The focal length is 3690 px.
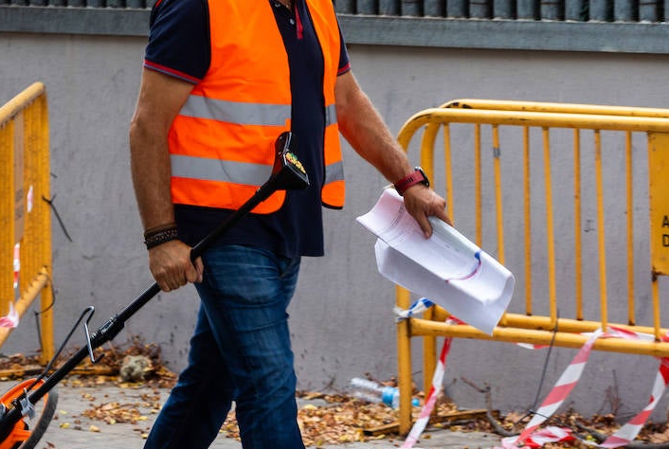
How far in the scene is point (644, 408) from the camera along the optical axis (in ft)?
49.6

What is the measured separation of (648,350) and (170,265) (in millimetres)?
4189

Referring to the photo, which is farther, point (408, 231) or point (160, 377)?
point (160, 377)

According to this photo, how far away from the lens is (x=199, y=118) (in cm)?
1026

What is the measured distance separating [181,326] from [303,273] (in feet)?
3.16

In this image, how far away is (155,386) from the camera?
687 inches

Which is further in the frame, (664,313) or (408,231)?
(664,313)

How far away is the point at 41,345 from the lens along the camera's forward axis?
18256 mm

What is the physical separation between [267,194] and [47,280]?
7.25 m

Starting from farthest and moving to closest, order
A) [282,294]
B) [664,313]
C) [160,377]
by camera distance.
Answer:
1. [160,377]
2. [664,313]
3. [282,294]

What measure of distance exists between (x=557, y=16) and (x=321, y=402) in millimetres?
2207

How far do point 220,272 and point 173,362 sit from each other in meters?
7.94

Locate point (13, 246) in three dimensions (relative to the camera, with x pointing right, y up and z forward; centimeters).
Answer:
(-134, -9, 1545)

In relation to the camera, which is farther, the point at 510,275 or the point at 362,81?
the point at 362,81

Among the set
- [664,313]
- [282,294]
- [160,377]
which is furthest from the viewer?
[160,377]

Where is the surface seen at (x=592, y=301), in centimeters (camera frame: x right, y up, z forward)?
(107, -32, 1530)

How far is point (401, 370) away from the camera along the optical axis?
1488 cm

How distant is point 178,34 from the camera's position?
10064mm

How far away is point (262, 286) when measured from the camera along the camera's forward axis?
33.6 feet

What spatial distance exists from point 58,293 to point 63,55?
1.23 metres

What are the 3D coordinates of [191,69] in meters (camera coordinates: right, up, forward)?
(-0.39, 0.42, 10.09)

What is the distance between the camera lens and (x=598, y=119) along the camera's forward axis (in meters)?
14.0

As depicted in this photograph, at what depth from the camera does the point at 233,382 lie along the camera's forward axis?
10393mm
